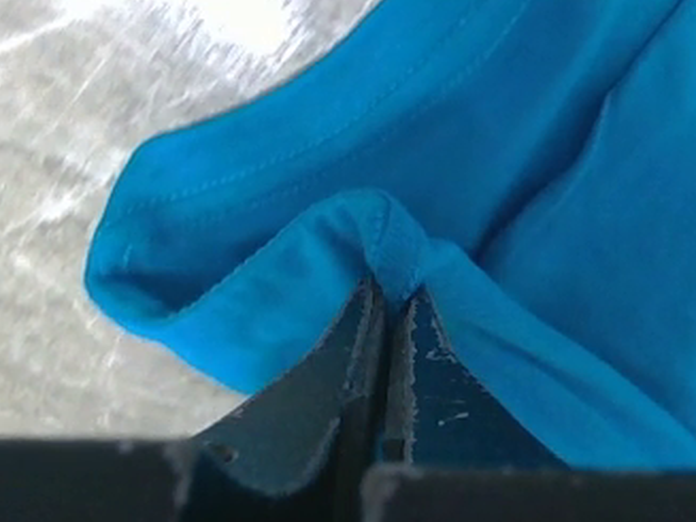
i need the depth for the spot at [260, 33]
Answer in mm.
168 millimetres
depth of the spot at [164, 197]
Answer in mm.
185 millimetres
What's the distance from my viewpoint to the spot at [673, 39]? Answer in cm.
15.7 centimetres
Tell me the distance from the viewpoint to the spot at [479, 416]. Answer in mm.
87 millimetres
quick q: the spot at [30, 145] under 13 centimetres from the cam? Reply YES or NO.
NO
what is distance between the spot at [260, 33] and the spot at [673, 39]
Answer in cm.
8.3 centimetres
